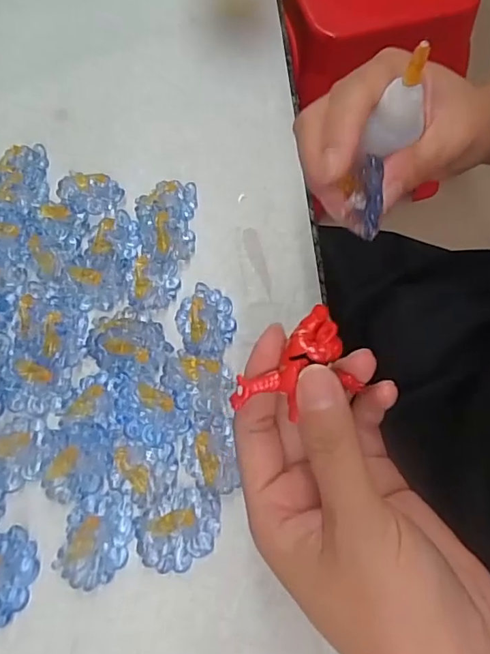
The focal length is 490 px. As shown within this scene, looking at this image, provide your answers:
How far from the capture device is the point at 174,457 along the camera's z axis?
0.841 feet

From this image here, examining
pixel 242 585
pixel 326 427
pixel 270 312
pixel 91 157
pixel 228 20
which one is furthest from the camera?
pixel 228 20

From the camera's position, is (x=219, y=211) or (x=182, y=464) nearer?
(x=182, y=464)

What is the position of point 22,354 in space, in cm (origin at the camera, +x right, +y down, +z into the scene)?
(-11.5, 1.1, 26.7)

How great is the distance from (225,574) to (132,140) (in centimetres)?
24.8

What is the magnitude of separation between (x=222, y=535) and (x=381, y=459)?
0.083 m

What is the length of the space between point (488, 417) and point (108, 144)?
29.1 cm

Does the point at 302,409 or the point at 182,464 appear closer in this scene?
the point at 302,409

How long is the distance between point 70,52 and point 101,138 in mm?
87

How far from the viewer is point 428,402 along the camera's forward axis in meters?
0.325

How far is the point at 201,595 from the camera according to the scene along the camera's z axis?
24.2cm

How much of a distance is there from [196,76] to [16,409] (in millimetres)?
236

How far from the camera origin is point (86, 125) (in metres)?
0.313

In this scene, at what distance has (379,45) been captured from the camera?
2.212 ft

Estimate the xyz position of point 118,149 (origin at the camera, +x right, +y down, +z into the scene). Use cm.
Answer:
(-8.3, -11.7, 30.8)

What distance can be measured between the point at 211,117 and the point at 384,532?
26.1cm

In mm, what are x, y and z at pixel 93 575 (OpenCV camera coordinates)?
(-65, 103, 241)

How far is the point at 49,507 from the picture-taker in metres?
0.252

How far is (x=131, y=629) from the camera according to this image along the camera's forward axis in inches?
9.49

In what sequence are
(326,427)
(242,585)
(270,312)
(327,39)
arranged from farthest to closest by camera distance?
(327,39), (270,312), (242,585), (326,427)

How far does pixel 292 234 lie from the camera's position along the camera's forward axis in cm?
28.8

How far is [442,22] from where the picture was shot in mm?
651

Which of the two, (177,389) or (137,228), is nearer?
(177,389)
